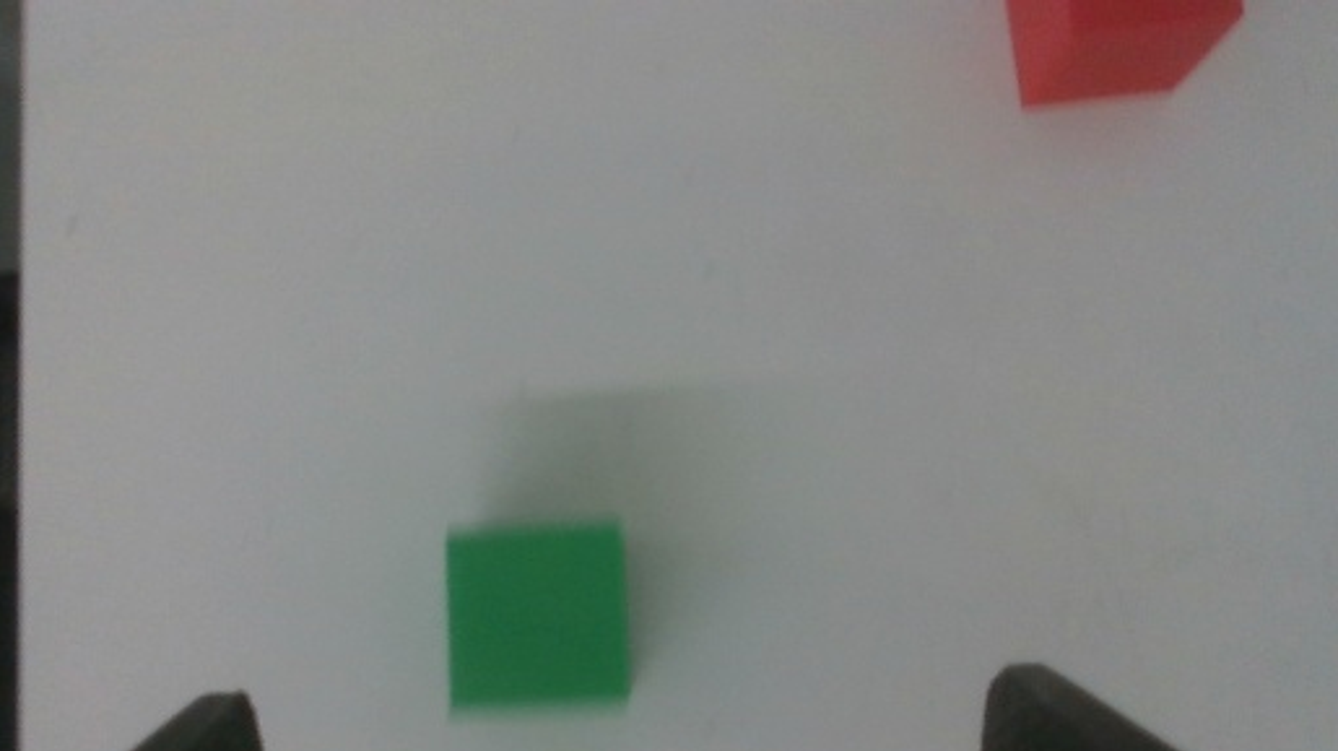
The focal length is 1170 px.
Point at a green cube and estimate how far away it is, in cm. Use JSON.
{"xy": [536, 617], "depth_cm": 32.2}
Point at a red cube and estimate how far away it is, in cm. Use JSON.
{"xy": [1115, 45], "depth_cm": 34.8}
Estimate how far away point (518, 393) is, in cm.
38.5
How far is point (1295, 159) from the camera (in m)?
0.377
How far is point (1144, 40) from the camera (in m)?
0.345
